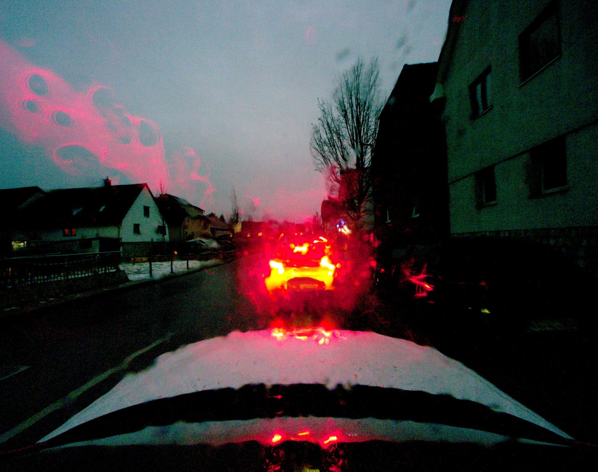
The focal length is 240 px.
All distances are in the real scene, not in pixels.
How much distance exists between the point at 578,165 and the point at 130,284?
1204 centimetres

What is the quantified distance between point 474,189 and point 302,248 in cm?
618

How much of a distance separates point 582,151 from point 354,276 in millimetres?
6046

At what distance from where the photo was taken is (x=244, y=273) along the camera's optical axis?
34.9 ft

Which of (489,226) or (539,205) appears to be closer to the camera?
(539,205)

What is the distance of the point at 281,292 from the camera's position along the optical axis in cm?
594

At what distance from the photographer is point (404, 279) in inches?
169

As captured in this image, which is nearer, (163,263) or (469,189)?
(469,189)

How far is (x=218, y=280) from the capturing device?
9060 mm

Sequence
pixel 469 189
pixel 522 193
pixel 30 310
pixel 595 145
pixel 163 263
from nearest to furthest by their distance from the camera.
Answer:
pixel 595 145 → pixel 30 310 → pixel 522 193 → pixel 469 189 → pixel 163 263

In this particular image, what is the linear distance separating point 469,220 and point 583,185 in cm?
355

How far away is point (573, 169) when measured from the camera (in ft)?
16.3

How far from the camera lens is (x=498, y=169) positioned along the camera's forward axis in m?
6.92

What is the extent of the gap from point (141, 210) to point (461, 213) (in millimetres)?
34177

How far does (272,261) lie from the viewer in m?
6.23

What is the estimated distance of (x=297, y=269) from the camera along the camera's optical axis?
19.8 feet

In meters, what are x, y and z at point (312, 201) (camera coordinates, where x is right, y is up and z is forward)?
(0.32, 0.86, 5.99)

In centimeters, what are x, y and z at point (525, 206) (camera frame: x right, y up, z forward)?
(570, 74, 609)

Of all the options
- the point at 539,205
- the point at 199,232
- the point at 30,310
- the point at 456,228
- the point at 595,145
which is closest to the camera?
the point at 595,145

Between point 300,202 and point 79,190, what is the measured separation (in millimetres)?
39596

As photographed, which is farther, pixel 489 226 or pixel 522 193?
pixel 489 226

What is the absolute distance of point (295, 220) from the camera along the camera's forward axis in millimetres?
6143

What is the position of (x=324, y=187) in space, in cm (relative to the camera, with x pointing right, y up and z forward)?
(113, 211, 1062)
